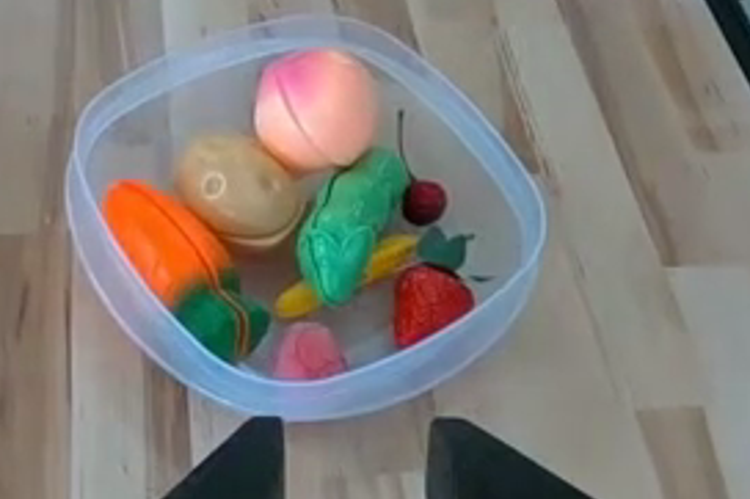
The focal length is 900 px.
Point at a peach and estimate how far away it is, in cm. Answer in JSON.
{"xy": [318, 84], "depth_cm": 33.8}
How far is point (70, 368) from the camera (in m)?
0.35
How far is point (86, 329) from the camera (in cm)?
36.1
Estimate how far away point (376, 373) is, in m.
0.33
